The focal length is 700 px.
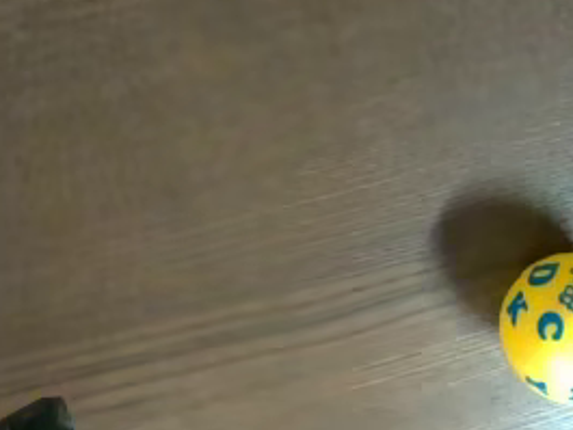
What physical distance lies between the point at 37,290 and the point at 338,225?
136 mm

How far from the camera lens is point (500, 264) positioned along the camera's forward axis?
326mm

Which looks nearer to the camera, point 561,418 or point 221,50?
point 221,50

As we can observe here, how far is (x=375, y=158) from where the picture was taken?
317mm

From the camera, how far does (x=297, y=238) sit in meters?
0.33

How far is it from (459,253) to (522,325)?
2.08 inches

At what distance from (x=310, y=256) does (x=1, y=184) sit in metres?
0.14

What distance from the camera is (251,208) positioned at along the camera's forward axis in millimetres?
325

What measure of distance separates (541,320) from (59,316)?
214 mm

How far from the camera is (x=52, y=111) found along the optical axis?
319 millimetres

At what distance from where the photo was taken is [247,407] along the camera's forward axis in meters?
0.35

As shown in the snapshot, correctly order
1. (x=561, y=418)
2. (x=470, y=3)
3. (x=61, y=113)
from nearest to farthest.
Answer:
(x=470, y=3), (x=61, y=113), (x=561, y=418)

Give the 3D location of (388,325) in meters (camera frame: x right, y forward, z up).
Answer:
(0.049, 0.335, -0.053)

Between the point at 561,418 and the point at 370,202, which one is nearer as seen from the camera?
the point at 370,202

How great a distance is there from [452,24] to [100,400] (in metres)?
0.24

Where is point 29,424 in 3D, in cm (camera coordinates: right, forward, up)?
(-3.0, 9.1, -2.5)

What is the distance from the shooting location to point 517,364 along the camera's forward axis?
0.953 feet

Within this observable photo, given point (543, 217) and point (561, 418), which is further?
point (561, 418)

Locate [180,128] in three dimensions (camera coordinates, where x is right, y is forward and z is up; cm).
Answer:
(-4.4, 31.8, 3.8)

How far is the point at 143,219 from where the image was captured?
1.077 feet

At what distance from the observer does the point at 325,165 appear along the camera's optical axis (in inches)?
12.54

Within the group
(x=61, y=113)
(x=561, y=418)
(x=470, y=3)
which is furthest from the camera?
(x=561, y=418)

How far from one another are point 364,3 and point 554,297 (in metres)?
0.15
